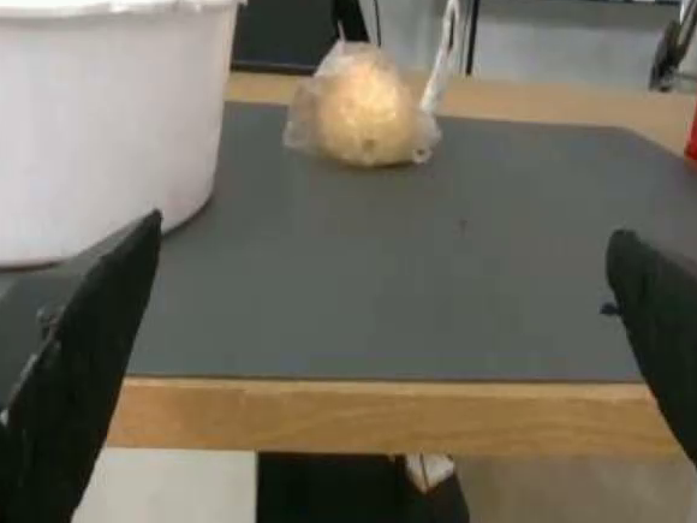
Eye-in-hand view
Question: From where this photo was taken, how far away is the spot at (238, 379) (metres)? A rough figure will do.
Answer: Roughly 0.24 metres.

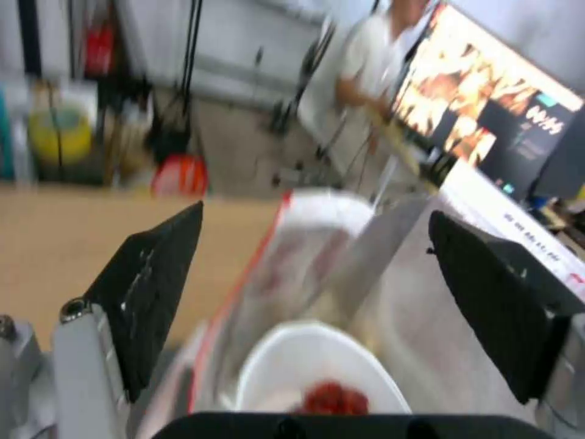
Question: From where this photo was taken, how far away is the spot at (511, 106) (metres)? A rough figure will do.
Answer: Roughly 1.10 metres.

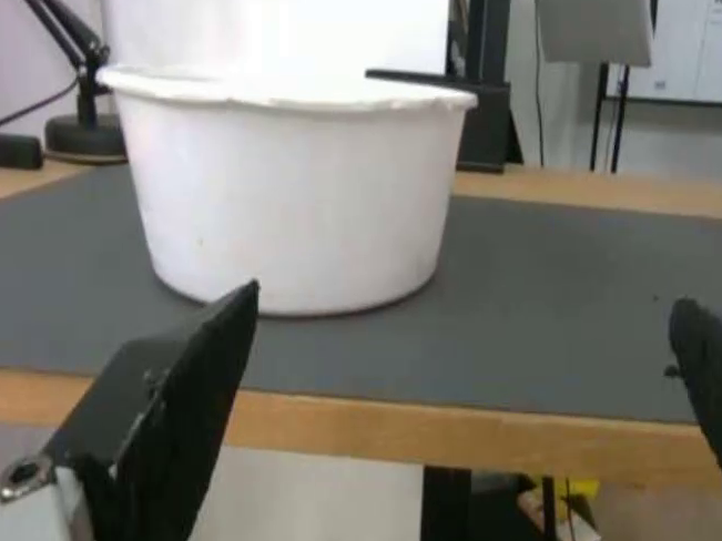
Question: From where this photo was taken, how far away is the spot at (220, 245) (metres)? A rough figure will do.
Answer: Roughly 0.31 metres.

